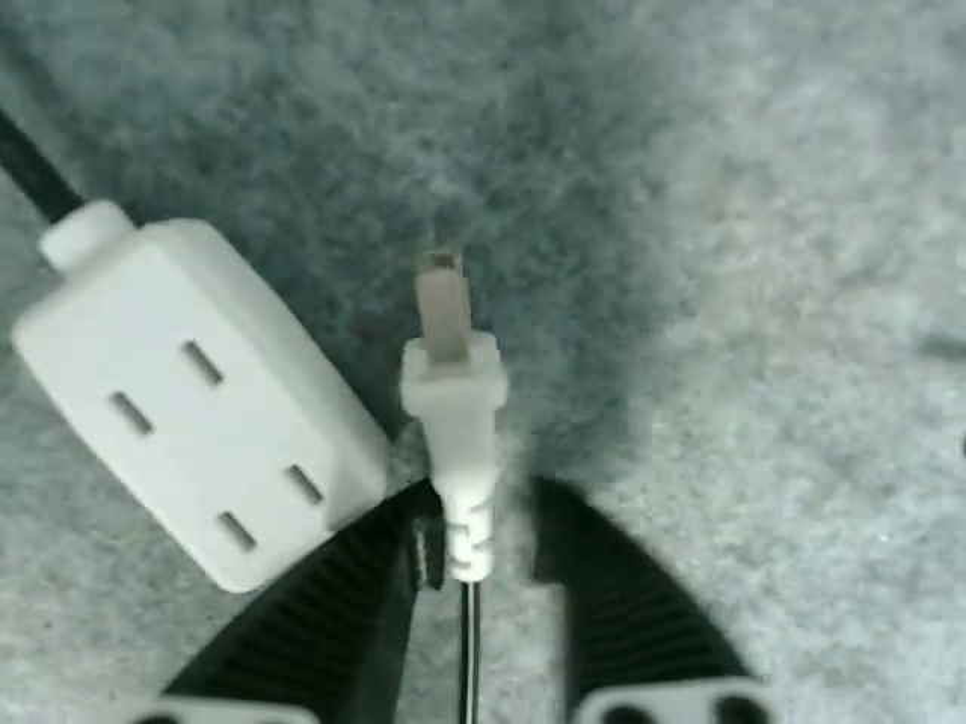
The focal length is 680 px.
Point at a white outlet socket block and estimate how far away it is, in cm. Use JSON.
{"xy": [198, 398], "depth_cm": 9.1}
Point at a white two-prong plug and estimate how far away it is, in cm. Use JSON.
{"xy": [455, 398], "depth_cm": 8.5}
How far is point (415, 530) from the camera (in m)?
0.105
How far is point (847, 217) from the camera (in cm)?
10.4
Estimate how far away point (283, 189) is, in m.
0.100
